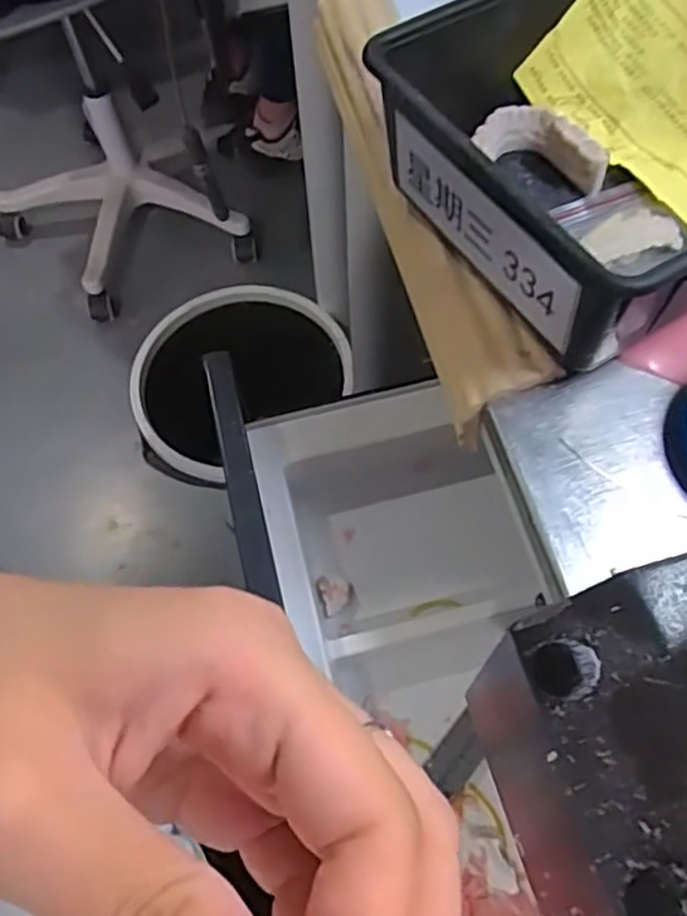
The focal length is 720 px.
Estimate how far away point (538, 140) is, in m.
0.32
